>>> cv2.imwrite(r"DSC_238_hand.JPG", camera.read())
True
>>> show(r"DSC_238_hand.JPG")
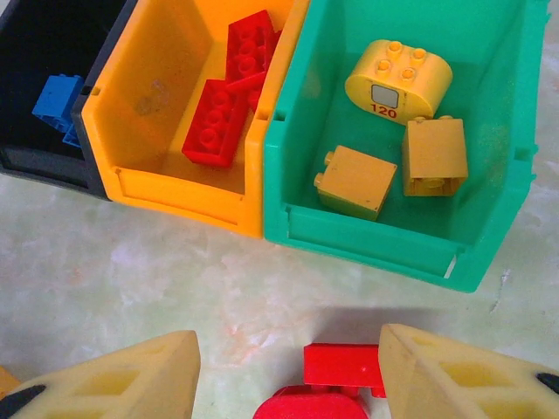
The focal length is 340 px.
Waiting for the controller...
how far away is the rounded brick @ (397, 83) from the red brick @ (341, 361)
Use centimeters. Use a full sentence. The real-world distance between the red brick @ (341, 361) and the rounded brick @ (397, 83) is approximately 16.8 cm.
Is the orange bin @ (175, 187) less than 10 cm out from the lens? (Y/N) N.
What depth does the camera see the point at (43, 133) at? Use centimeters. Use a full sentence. In camera coordinates, the point at (43, 133) has a depth of 29.9 cm.
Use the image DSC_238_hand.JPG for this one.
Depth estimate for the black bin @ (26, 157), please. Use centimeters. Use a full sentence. The distance between the camera and the black bin @ (26, 157) comes out to 25.9 cm.
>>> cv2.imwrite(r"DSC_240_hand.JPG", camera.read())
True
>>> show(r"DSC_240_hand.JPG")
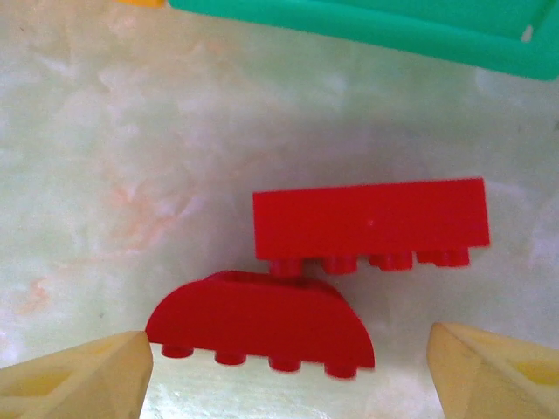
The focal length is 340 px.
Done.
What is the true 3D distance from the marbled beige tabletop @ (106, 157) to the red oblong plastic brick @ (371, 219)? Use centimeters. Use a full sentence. A string stretched from the marbled beige tabletop @ (106, 157) to the red oblong plastic brick @ (371, 219) would measure 10.3 cm.
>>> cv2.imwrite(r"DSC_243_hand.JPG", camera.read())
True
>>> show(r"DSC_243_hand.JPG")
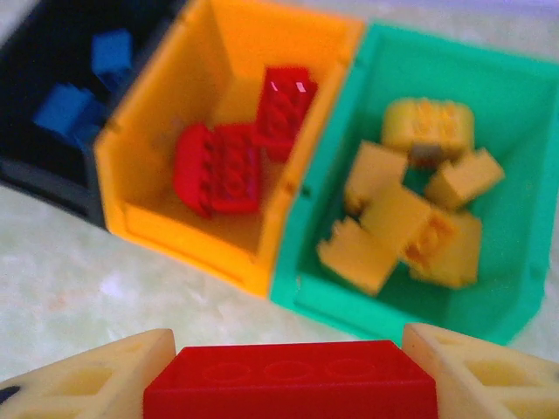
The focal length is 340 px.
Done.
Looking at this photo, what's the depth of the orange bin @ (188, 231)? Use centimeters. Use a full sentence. Seen from the camera, the orange bin @ (188, 231) lies at a depth of 21.1 cm.
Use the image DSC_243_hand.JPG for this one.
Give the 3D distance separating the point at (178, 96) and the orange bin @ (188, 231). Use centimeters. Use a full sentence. The straight-line distance between the point at (178, 96) and the orange bin @ (188, 231) is 9.9 cm.
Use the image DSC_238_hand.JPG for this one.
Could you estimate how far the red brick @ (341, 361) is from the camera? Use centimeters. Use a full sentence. The camera is separated from the red brick @ (341, 361) by 17.9 cm.
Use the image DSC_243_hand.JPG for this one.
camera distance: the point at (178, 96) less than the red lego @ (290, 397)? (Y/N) N.
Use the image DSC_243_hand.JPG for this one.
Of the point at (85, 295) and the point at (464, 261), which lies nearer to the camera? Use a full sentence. Measured from the camera, the closer of the point at (85, 295) and the point at (464, 261) is the point at (464, 261).
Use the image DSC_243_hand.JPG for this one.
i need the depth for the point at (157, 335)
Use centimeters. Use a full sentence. The photo places the point at (157, 335) at a depth of 8.6 cm.
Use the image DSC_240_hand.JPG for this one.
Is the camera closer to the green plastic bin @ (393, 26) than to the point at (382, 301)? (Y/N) Y.
